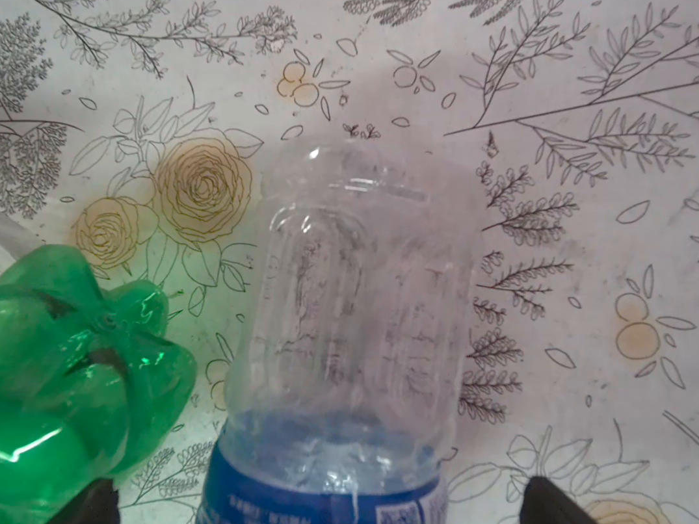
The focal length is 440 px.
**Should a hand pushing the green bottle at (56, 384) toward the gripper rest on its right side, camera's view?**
no

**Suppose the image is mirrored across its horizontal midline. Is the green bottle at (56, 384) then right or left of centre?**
left

